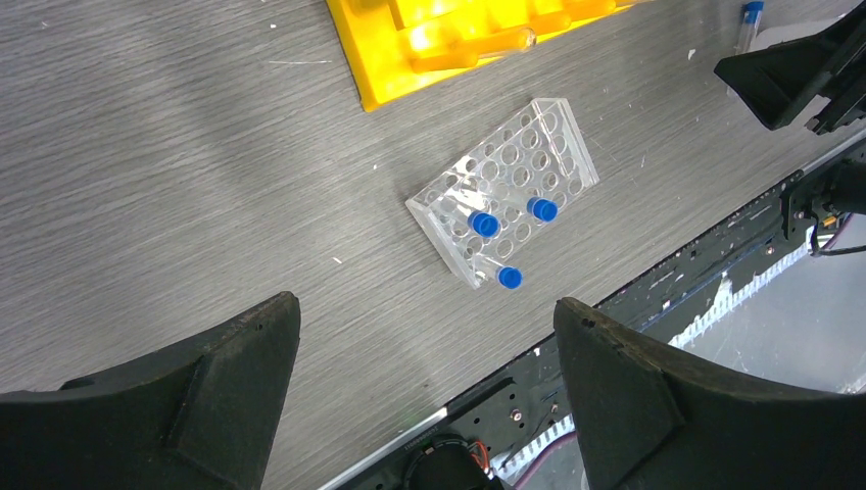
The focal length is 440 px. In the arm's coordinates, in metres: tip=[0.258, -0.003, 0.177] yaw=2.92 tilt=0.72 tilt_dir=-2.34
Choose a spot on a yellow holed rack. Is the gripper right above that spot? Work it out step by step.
Yellow holed rack: pixel (416, 41)
Where the gripper would land: (325, 213)
Error right in the image ≈ 0.060 m
Error up in the image ≈ 0.107 m
Image right, in the arm's axes = (cos(yaw), sin(yaw)) = (cos(2.92), sin(2.92)) = (-0.976, 0.220)
Image up, in the arm's axes = (-sin(yaw), cos(yaw)) = (-0.220, -0.976)
Move = error right · image right + error up · image up = 0.060 · (-0.976, 0.220) + 0.107 · (-0.220, -0.976) = (-0.082, -0.091) m
Goal = tip + move = (0.258, -0.003) + (-0.082, -0.091) = (0.176, -0.094) m
Length of the move = √((-0.082)² + (-0.091)²) = 0.122 m
Lined up (within 0.02 m)? 0.122 ≥ 0.02, so no
